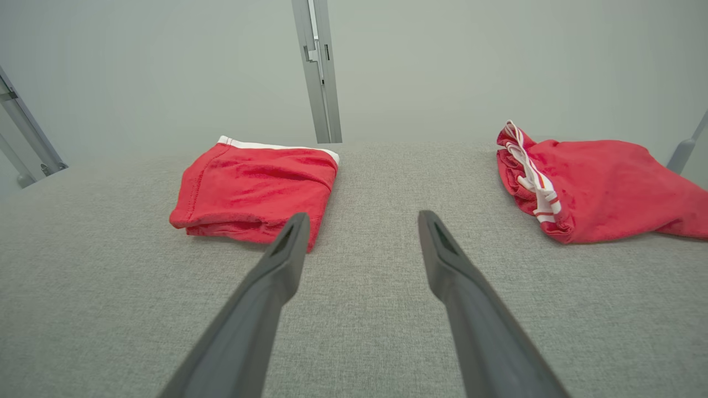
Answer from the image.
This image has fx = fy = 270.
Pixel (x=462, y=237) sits twenty-five centimetres from the camera.
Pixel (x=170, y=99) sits seventy-nine centimetres from the camera.
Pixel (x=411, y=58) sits sixty-seven centimetres from the camera.
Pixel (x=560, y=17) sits fifty-eight centimetres from the camera.
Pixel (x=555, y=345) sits eighteen centimetres from the camera.
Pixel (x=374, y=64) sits sixty-eight centimetres from the camera.
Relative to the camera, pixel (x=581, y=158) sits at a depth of thirty centimetres.
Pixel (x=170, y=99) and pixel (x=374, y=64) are sixty centimetres apart.
